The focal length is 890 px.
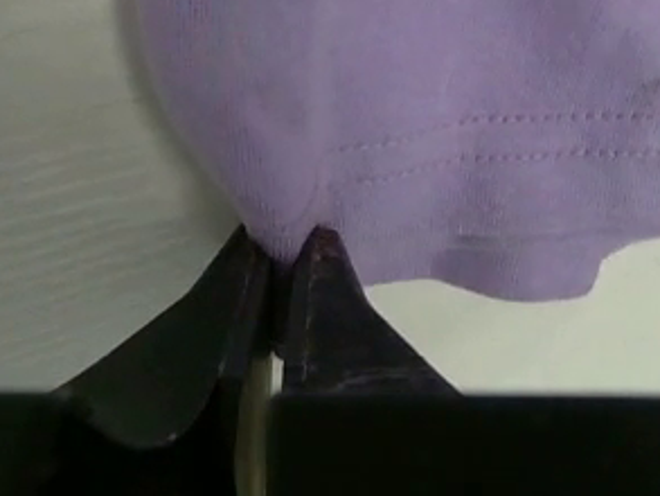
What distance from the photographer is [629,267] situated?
0.20 m

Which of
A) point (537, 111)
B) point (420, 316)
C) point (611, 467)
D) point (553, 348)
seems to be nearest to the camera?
point (611, 467)

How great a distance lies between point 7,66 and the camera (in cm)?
11.7

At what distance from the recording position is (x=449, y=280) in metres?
0.16

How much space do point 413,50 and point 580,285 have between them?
0.06 meters

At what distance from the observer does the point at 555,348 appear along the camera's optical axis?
20.3 cm

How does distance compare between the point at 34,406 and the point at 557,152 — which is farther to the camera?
the point at 557,152

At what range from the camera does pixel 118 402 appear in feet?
0.26

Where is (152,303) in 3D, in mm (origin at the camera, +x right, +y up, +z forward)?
(-30, -9, 150)

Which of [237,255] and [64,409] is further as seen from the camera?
[237,255]

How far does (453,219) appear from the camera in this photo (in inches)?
6.11

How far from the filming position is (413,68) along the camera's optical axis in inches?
5.45

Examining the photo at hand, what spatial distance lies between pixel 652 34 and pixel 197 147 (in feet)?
0.25

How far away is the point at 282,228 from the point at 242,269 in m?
0.02

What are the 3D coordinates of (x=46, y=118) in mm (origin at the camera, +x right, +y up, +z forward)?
(-40, 18, 123)

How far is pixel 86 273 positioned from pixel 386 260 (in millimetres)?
51

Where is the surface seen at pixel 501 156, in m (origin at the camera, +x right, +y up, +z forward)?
(0.029, 0.016, 0.151)

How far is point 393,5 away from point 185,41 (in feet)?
0.11

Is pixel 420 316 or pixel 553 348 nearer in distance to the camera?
pixel 420 316

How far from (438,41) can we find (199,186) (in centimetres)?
4.4

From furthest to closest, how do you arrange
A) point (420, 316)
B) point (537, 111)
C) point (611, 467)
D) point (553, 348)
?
point (553, 348)
point (420, 316)
point (537, 111)
point (611, 467)

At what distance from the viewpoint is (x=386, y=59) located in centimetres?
13.6

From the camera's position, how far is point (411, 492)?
3.4 centimetres
